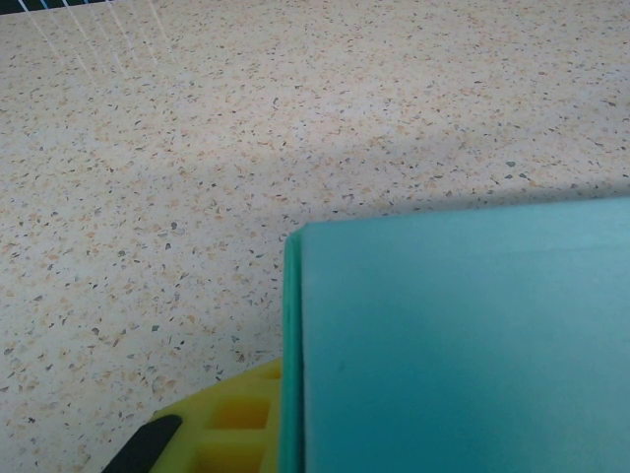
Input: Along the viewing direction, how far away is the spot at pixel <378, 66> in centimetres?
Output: 24.8cm
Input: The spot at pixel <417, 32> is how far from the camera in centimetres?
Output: 26.8cm
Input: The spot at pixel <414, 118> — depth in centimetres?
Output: 21.6cm
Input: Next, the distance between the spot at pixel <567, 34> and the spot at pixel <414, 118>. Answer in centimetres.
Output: 13.4cm
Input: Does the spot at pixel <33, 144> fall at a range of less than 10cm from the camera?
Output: no
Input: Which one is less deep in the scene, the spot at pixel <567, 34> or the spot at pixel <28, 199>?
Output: the spot at pixel <28, 199>
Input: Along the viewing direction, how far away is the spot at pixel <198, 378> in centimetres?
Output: 14.3cm
